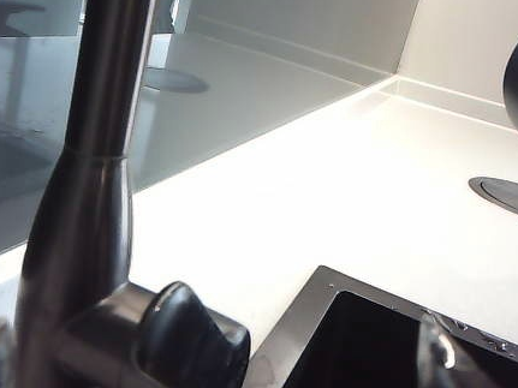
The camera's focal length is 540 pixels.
Aiming the tool tip at the lever handle at (161, 342) without moving forward requires 0.02 m left and 0.06 m down.
The gripper's remaining advance to be level with the lever handle at (161, 342) is 0.05 m.
